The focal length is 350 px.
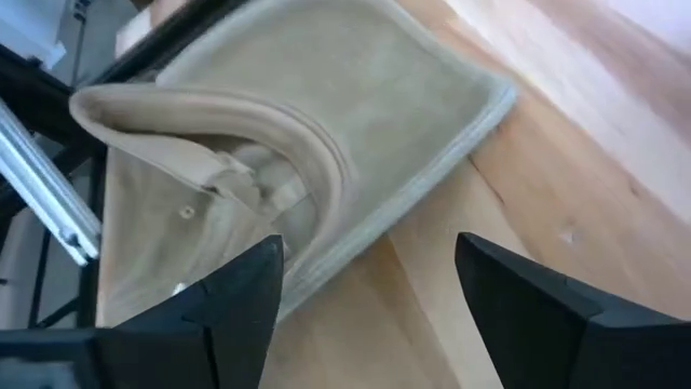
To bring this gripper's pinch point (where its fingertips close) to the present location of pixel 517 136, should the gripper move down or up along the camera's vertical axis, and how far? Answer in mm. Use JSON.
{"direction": "up", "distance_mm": 43}

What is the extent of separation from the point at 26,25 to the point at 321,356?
13.946ft

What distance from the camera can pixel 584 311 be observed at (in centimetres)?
6.3

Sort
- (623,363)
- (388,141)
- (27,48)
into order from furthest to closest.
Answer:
1. (27,48)
2. (388,141)
3. (623,363)

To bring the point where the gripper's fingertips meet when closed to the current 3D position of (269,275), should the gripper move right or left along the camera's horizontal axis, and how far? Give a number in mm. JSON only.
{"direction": "left", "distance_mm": 29}

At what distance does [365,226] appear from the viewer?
10.2 cm

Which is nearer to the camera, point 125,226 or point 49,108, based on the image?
point 125,226

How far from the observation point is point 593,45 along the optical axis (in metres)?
0.147

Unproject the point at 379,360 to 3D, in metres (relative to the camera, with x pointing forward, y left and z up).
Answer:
(0.133, -0.013, -0.062)

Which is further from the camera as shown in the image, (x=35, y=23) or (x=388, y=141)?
(x=35, y=23)

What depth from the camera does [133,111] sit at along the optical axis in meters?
0.186

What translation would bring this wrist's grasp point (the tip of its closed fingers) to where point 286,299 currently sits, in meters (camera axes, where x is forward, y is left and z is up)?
(-0.002, 0.028, -0.013)

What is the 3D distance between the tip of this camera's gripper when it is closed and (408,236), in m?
0.042

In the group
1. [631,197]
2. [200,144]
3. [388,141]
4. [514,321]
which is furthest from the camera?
[200,144]

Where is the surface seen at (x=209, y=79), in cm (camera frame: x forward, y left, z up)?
(18.7, 7.1, 6.2)

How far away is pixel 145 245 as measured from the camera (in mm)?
199

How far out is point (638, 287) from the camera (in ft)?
0.355

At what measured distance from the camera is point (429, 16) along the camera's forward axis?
0.195 m

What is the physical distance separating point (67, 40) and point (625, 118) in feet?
14.193

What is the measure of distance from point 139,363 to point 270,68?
0.567 feet

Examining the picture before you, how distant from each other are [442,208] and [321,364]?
0.081 m

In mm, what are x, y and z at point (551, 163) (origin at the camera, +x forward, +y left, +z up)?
(135, -80, 12)

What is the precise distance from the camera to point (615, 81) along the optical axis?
5.37 inches

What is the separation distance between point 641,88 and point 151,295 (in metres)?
0.239

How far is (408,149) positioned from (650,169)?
88 millimetres

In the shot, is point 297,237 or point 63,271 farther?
point 63,271

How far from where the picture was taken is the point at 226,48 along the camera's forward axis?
18.4 cm
